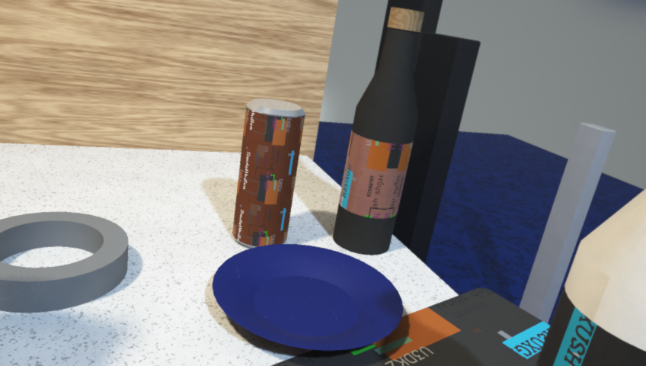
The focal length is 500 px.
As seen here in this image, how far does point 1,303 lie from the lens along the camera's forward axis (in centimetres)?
32.8

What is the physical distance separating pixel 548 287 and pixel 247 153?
1.58 meters

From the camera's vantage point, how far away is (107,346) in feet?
1.03

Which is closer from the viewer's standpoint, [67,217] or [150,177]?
[67,217]

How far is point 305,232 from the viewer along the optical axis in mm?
518

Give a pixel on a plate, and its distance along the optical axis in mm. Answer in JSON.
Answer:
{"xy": [307, 296], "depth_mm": 396}

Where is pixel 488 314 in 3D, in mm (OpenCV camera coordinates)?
(140, 111, 422)

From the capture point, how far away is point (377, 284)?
0.41 m

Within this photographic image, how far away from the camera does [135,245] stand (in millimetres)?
438

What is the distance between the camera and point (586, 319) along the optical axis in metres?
0.20

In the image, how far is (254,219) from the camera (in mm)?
453

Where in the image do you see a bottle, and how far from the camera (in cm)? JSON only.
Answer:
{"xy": [381, 143], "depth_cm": 45.5}

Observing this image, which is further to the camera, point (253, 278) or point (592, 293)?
point (253, 278)

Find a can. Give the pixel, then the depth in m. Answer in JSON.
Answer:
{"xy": [267, 171], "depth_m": 0.437}

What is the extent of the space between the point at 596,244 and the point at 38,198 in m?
0.49

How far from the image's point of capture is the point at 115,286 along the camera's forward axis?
0.37 metres

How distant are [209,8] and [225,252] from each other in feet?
1.20

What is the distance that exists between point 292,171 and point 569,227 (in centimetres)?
146.6

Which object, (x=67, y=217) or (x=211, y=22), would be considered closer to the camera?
(x=67, y=217)

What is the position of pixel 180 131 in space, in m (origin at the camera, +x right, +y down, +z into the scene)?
(-0.201, -0.073, 0.704)
